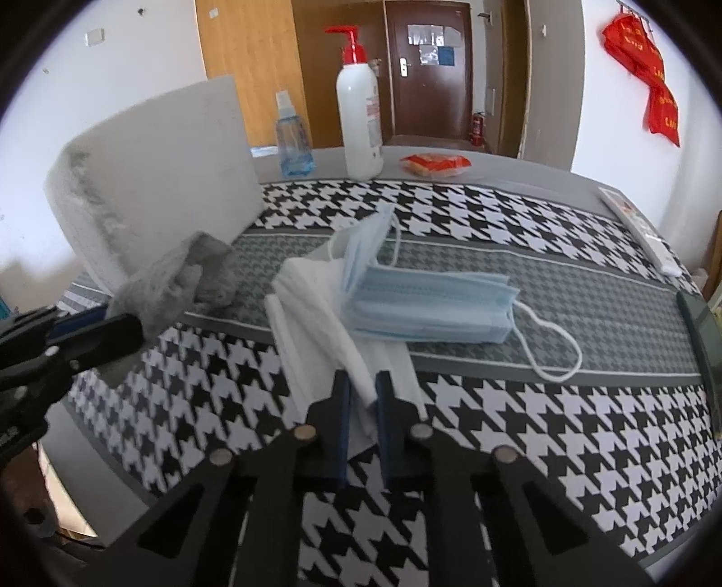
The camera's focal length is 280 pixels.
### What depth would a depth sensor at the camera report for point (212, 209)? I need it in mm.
It's roughly 209 mm from the lens.

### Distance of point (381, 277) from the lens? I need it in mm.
128 mm or so.

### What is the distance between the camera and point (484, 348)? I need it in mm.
Around 144 mm.

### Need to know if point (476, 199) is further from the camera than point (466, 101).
no

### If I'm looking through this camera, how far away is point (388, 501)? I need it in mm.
I'd say 97 mm.

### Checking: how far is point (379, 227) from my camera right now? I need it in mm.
About 171 mm.

